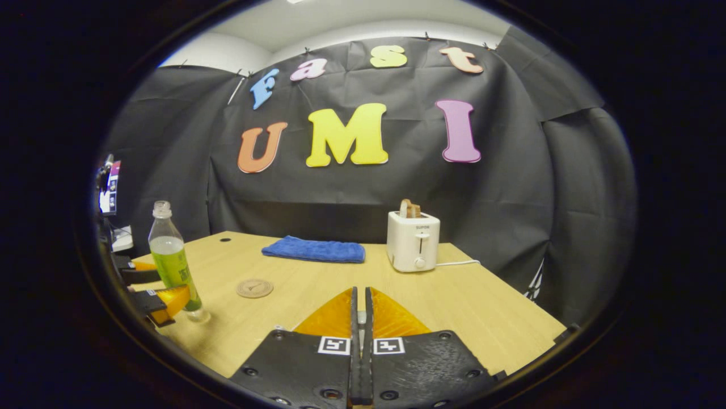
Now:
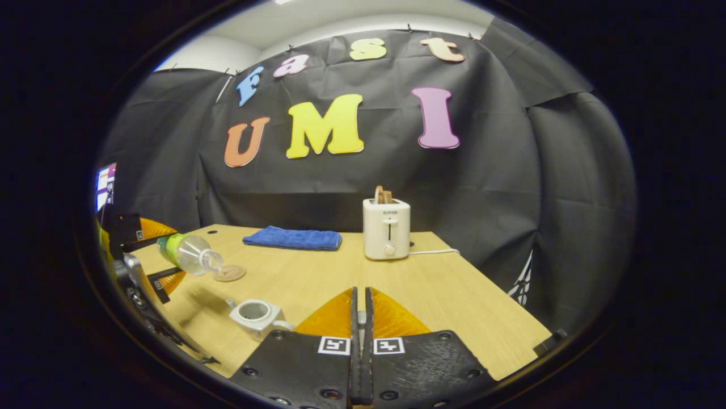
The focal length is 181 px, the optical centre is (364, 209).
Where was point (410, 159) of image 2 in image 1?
[433, 172]
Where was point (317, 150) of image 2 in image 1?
[340, 159]
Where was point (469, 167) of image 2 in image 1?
[488, 181]
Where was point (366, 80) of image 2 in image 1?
[388, 89]
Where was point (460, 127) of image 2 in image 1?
[481, 141]
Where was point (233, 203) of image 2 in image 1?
[247, 209]
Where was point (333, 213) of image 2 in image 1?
[354, 223]
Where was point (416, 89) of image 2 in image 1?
[440, 101]
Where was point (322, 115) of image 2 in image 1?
[344, 123]
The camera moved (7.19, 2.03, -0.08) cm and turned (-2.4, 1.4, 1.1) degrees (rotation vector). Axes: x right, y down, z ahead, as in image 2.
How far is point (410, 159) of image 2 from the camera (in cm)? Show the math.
In image 1: (433, 172)
Lens distortion: too large to triangulate
Depth ≈ 62.7 cm
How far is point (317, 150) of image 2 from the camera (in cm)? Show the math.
In image 1: (340, 159)
Lens distortion: too large to triangulate
Depth ≈ 68.8 cm
